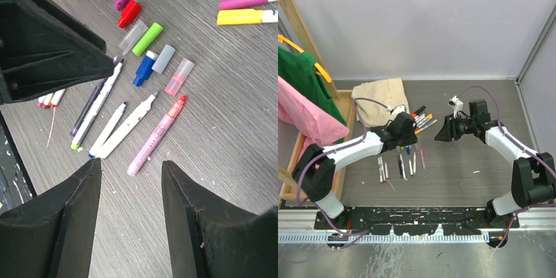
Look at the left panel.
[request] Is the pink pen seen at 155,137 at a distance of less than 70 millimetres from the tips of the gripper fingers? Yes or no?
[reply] No.
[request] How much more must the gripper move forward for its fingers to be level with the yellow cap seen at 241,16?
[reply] Around 15.2 centimetres.
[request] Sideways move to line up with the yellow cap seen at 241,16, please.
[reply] Right by 9.8 centimetres.
